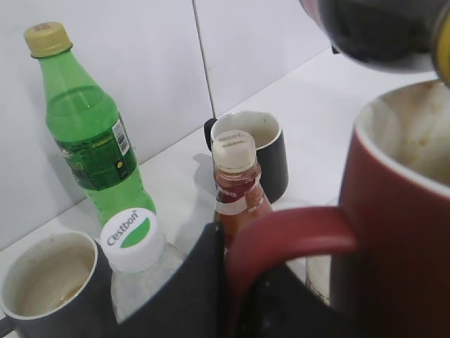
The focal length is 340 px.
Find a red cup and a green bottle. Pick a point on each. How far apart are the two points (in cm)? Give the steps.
Red cup: at (384, 235), depth ≈ 6.8 cm
Green bottle: at (83, 120), depth ≈ 29.5 cm
Gap in the image plane ≈ 15.8 cm
Depth gap = 29.5 − 6.8 = 22.7 cm
Total distance = √(gap in the image plane² + depth gap²) = √(15.8² + 22.7²) = 27.7 cm
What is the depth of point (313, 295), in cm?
7.6
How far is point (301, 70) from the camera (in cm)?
67.0
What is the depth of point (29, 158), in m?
0.390
